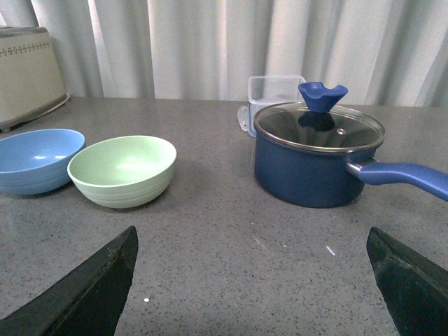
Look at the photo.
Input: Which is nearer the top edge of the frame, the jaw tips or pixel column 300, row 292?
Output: The jaw tips
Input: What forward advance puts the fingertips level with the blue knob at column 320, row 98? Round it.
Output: 0.27 meters
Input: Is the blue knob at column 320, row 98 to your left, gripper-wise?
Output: No
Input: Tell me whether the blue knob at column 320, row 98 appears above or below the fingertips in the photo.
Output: Above
